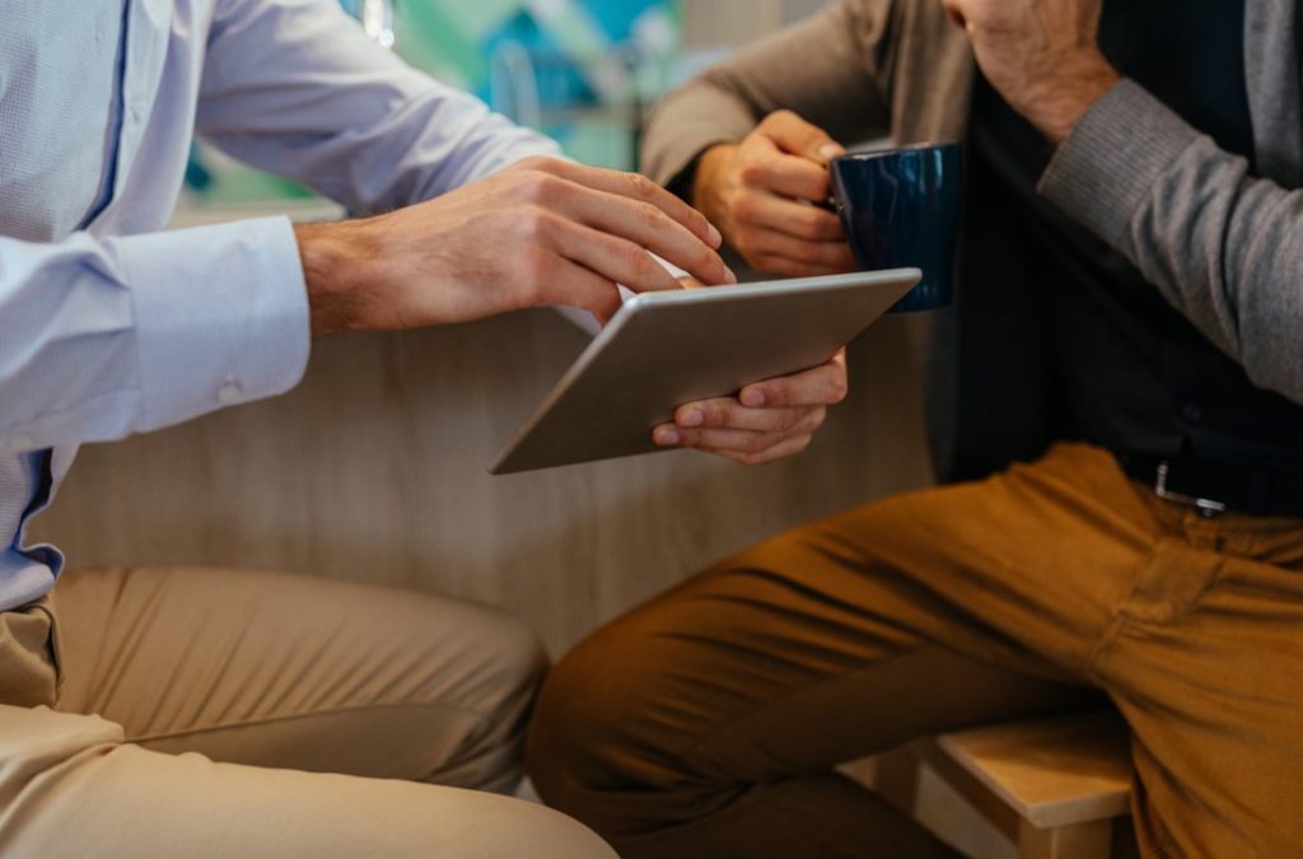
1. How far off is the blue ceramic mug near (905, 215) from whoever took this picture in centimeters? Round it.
108
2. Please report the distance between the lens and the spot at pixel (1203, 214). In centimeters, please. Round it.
112
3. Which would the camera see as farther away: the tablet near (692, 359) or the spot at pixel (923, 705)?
spot at pixel (923, 705)
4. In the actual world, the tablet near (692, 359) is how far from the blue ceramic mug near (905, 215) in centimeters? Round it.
17
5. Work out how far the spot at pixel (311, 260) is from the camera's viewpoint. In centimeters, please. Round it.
99
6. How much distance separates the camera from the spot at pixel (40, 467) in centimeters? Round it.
109
